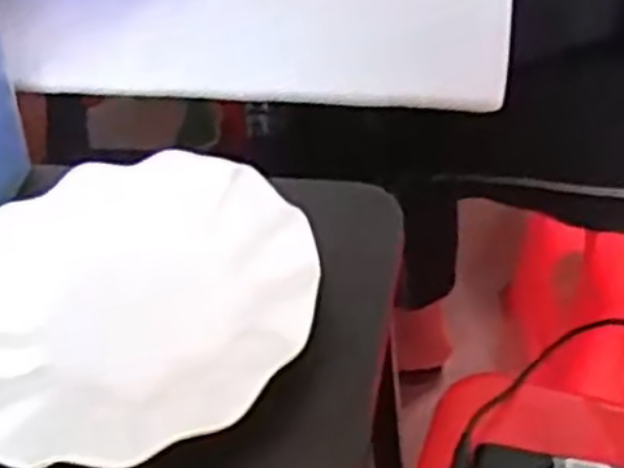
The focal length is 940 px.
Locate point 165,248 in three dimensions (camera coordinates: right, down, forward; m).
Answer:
(-0.077, 0.008, 0.501)

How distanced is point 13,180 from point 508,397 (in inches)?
15.89

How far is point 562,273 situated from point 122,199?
2.601 feet

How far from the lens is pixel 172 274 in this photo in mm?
491

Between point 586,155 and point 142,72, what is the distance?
441 millimetres

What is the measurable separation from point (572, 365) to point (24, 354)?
28.98 inches

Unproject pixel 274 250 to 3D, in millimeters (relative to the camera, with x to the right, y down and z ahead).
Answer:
(-19, 8, 489)

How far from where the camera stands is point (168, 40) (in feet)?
2.116

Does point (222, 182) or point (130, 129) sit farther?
point (130, 129)

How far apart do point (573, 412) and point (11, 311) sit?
1.450ft

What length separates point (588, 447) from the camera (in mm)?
688

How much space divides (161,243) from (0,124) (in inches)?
4.61

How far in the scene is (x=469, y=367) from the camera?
140.2 centimetres

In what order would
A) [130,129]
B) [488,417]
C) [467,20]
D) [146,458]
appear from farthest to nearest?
[130,129] → [488,417] → [467,20] → [146,458]

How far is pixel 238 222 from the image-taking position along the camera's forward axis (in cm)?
50.3

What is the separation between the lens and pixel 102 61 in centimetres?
63.2

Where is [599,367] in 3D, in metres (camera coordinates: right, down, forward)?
(0.313, 0.145, 1.007)

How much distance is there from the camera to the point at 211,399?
42.1 cm

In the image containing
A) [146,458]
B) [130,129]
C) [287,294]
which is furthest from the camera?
[130,129]

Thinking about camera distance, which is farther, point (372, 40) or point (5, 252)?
point (372, 40)

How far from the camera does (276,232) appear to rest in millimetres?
494

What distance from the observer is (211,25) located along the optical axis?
654mm

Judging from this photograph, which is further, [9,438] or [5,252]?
[5,252]
